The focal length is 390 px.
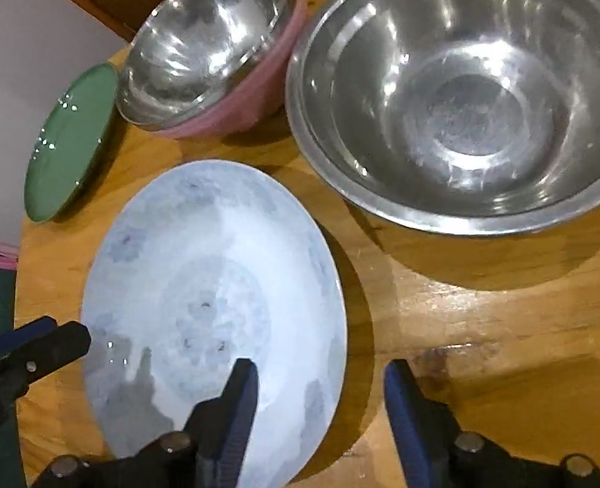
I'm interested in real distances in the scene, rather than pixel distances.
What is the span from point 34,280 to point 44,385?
11.0 cm

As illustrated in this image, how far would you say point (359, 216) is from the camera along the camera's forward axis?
18.0cm

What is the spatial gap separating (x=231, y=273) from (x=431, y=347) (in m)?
0.107

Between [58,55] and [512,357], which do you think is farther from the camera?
[58,55]

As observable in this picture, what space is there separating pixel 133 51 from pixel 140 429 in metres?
0.234

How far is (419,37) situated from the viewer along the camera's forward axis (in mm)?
162

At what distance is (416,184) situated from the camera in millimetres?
159

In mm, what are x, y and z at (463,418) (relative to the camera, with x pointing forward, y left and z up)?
(136, -67, -72)

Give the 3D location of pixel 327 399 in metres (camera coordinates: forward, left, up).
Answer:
(0.135, -0.010, -0.058)

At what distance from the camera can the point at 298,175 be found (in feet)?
0.662

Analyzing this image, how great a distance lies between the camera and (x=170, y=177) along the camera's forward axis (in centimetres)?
20.5

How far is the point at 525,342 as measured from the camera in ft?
0.435

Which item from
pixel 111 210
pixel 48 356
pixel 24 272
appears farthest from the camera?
pixel 24 272

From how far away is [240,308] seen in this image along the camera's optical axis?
0.191 m

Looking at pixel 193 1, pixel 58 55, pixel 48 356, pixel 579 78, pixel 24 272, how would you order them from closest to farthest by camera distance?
pixel 579 78 → pixel 48 356 → pixel 193 1 → pixel 24 272 → pixel 58 55

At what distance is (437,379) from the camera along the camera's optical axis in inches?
5.73

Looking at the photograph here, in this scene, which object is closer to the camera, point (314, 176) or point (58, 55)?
point (314, 176)

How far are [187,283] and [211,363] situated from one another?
48 mm

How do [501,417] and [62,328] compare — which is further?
[62,328]

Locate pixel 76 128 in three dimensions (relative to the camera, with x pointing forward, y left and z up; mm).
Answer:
(338, 234, 124)

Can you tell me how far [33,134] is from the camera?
0.892 meters

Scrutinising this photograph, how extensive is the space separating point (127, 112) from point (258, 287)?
125 mm

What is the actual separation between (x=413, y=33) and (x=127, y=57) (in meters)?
0.173
